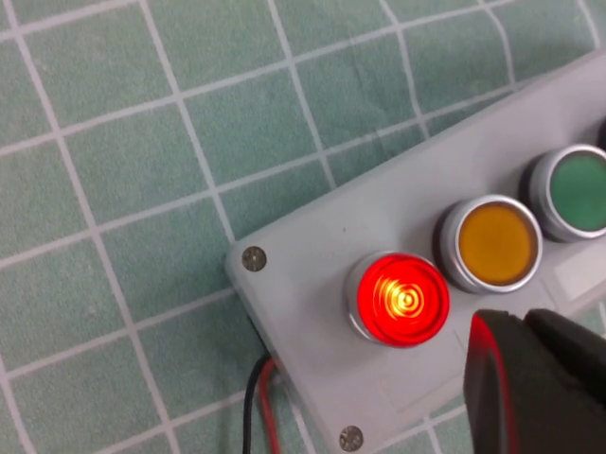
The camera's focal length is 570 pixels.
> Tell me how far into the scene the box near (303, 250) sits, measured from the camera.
16.4cm
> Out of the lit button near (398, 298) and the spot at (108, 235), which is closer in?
the lit button near (398, 298)
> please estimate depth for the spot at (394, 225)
16.8cm
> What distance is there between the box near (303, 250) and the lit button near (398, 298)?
3.1cm
